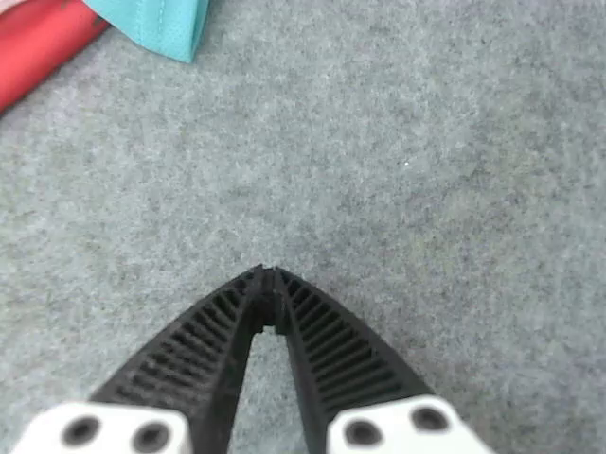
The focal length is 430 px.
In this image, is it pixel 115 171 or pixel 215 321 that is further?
pixel 115 171

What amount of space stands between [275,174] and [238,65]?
0.124 ft

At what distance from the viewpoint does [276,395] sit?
0.430 ft

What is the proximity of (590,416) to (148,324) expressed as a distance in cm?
13.7

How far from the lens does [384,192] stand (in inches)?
5.34

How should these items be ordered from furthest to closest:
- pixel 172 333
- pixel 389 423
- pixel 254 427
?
pixel 254 427 → pixel 172 333 → pixel 389 423

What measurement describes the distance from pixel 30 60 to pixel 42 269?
2.59 inches

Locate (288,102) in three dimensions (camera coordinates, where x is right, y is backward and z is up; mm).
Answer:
(-3, -139, 38)

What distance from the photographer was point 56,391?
13.4 centimetres

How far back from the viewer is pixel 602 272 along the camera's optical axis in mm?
132

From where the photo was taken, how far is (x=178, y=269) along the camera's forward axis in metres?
0.14

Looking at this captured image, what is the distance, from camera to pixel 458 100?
0.14 metres

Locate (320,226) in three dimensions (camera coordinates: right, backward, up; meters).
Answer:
(0.007, -0.135, -0.002)

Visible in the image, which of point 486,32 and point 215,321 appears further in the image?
point 486,32

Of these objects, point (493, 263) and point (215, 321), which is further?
point (493, 263)

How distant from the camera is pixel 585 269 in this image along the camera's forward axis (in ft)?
0.43

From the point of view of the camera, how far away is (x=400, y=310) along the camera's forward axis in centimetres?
13.3

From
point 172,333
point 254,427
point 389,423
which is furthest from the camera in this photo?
point 254,427

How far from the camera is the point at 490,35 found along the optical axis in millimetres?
138

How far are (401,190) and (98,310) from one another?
10.2 cm

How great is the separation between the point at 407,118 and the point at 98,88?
0.10 meters

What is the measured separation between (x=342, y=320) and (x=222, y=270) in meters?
0.05

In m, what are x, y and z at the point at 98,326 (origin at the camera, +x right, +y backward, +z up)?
(-0.062, -0.135, -0.033)
